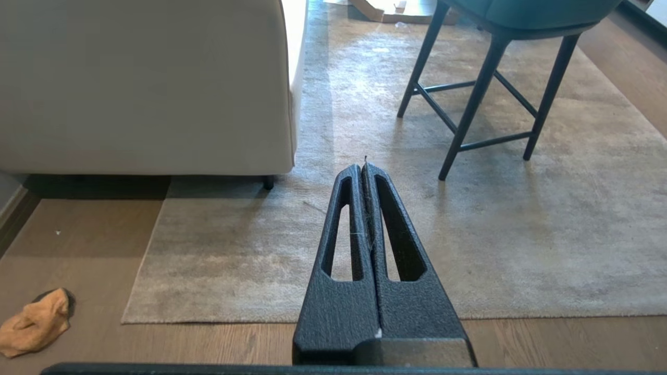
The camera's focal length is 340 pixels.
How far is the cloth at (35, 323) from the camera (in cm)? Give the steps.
True size ≈ 11.4 cm
Opposite edges: (24, 306), (49, 344)
Size in pixels = √((49 − 24)² + (344 − 306)²) = 45 px
Depth = focal length × true size ÷ size in pixels = 340 × 11.4 ÷ 45 = 86.1 cm
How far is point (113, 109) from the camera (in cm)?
80.4
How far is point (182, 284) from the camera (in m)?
0.933
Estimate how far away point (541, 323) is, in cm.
91.2
